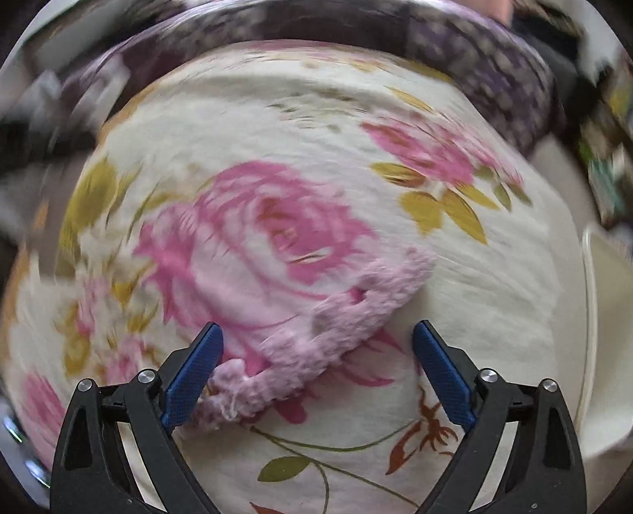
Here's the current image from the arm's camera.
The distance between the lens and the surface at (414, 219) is 14.2 cm.
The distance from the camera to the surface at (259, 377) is 10.5 cm.
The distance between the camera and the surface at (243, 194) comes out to 15.6 cm.
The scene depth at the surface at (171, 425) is 5.4 cm.
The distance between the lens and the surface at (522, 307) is 11.4 cm.
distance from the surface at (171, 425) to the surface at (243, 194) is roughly 13.8 cm
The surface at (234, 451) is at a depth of 9.1 cm.
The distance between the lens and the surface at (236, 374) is 10.7 cm.
